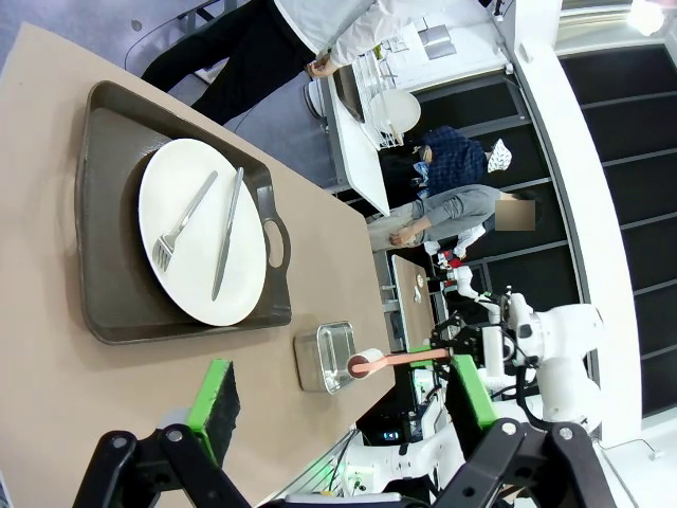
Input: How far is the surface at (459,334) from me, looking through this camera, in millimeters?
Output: Approx. 626 mm.
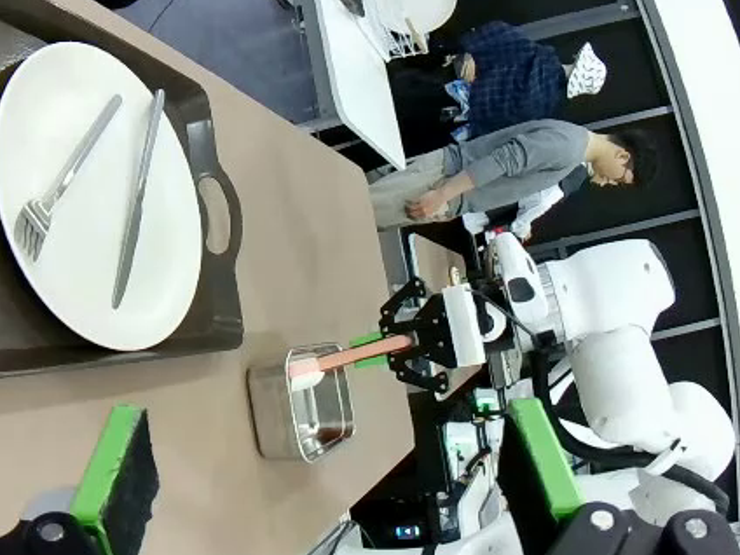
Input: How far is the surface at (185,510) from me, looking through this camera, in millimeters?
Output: Approx. 522 mm.
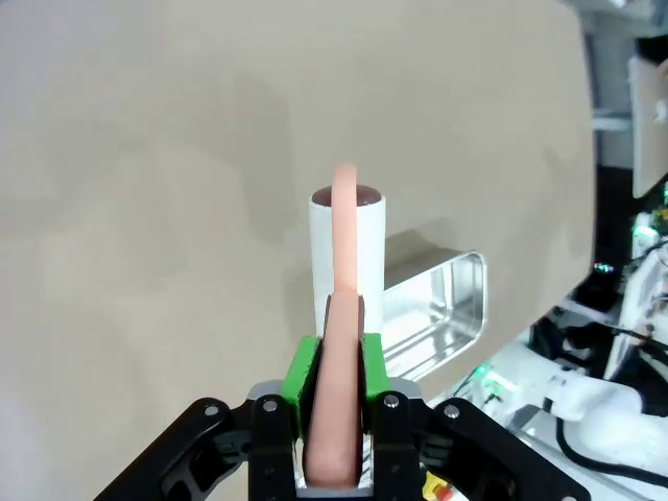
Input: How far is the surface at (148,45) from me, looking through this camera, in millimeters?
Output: Approx. 253 mm.
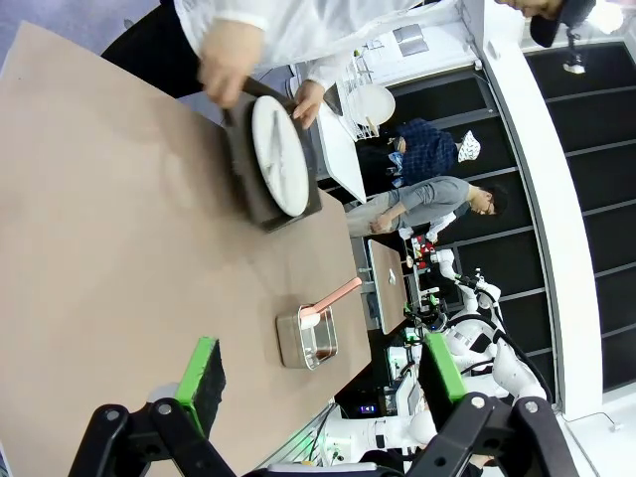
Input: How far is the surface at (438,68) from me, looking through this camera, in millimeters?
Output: Approx. 4622 mm.
